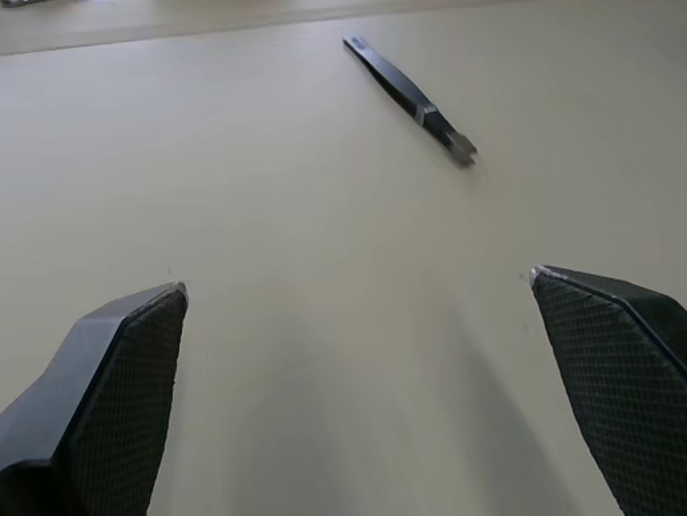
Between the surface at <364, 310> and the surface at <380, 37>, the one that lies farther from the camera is the surface at <380, 37>.
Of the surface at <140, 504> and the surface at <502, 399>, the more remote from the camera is the surface at <502, 399>.
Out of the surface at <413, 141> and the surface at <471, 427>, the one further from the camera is the surface at <413, 141>.
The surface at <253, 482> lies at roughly 0.115 m from the camera.
